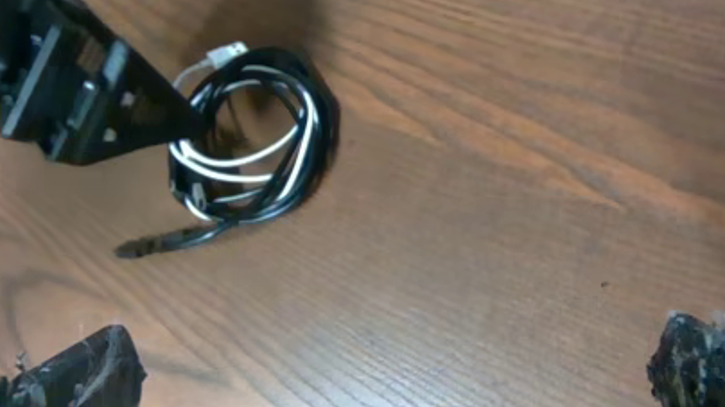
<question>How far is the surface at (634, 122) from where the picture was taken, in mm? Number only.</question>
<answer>300</answer>
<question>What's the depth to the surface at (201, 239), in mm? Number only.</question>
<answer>386</answer>
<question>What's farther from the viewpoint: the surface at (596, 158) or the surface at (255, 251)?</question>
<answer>surface at (255, 251)</answer>
